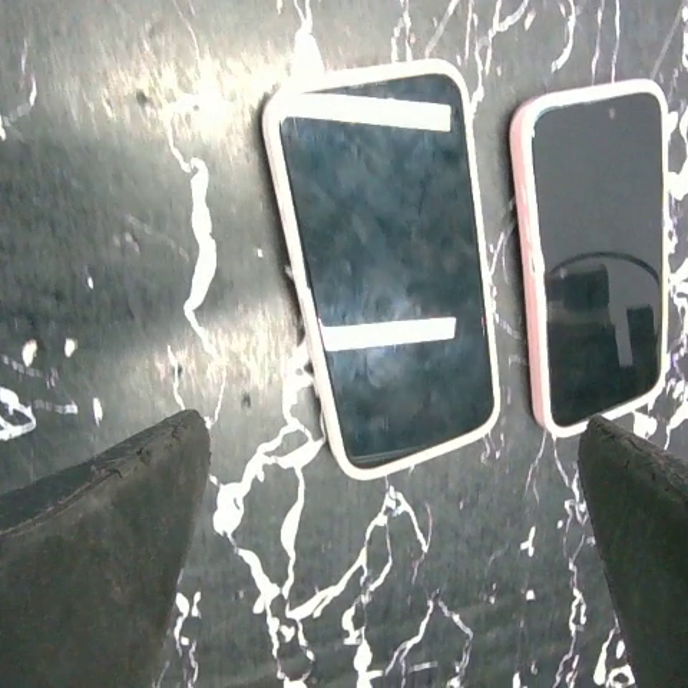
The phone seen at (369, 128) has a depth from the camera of 213 millimetres.
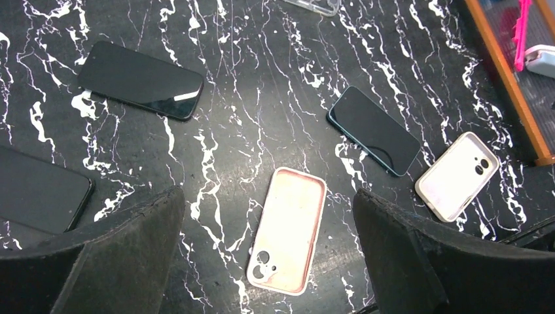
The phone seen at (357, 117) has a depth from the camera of 427 millimetres.
